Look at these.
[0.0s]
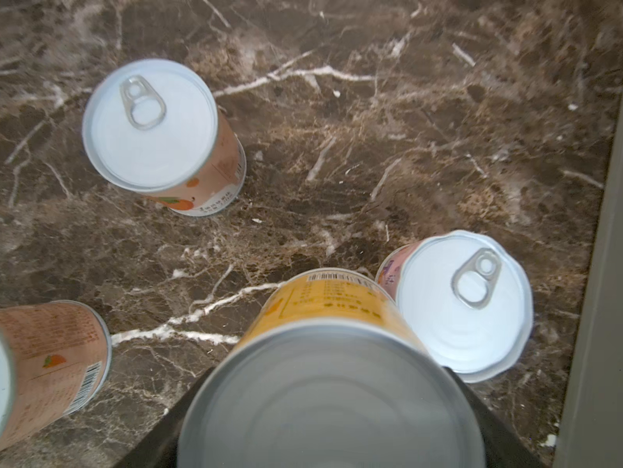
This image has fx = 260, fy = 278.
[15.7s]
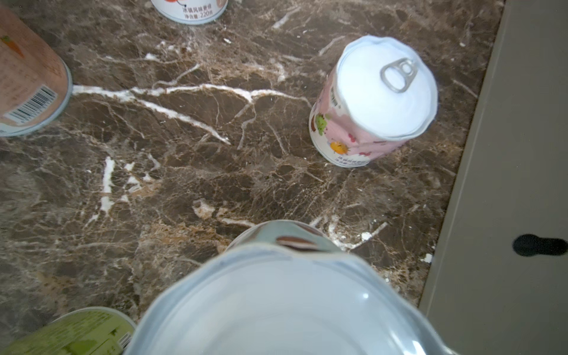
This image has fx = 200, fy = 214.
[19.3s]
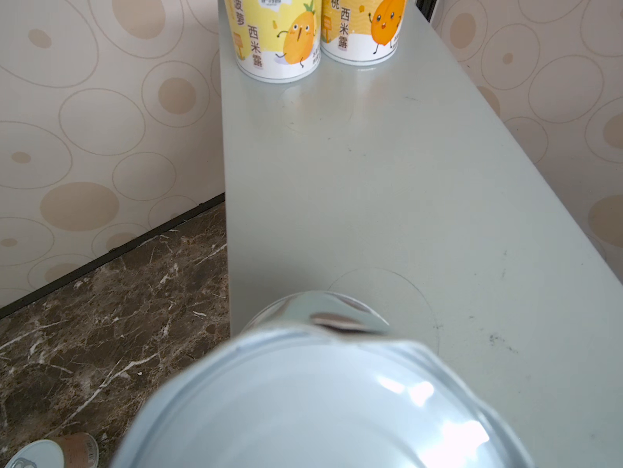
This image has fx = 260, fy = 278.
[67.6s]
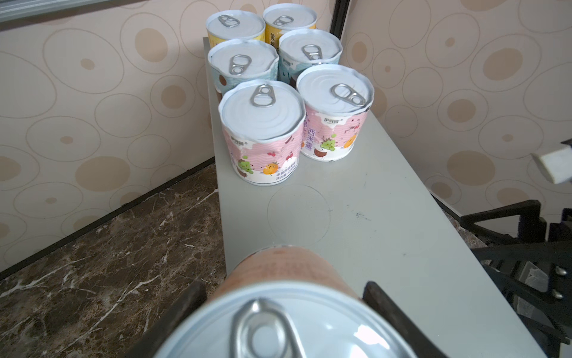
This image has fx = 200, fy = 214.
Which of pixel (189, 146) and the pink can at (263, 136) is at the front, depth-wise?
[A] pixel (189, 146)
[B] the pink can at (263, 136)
[B] the pink can at (263, 136)
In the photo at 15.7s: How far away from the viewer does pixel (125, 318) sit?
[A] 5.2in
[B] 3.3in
[A] 5.2in
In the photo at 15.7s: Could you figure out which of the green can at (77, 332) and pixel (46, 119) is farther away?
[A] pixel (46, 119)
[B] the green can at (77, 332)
[A] pixel (46, 119)
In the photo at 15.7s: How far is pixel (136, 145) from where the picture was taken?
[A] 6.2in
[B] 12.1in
[A] 6.2in
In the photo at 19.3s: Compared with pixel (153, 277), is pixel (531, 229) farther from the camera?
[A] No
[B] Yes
[A] No
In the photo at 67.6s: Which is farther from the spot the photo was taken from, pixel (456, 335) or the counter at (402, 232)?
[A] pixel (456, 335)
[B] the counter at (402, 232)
[B] the counter at (402, 232)
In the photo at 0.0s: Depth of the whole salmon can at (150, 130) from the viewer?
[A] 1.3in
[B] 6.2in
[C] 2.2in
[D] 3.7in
[B] 6.2in
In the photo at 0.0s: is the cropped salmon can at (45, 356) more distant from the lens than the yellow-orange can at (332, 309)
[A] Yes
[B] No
[A] Yes
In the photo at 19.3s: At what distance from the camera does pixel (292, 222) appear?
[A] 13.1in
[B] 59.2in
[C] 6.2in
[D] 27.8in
[C] 6.2in
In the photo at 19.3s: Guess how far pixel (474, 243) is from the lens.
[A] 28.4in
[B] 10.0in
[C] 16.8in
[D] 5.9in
[D] 5.9in
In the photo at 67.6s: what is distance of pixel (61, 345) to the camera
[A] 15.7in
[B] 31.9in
[A] 15.7in
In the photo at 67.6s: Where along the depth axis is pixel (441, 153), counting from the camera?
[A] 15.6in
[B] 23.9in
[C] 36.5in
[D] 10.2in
[B] 23.9in
